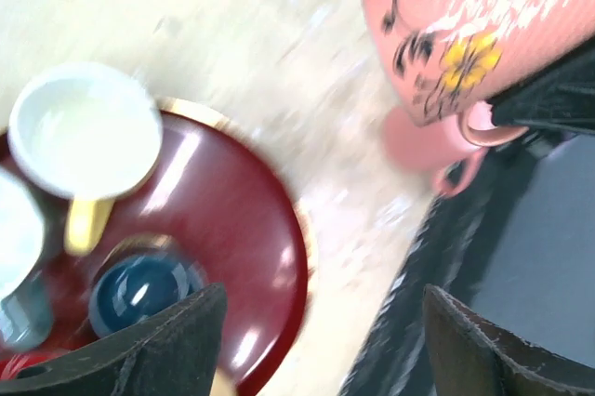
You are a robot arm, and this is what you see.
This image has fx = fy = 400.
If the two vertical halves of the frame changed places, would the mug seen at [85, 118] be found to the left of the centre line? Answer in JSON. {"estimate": "no"}
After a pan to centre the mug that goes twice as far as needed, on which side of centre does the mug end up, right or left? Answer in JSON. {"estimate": "right"}
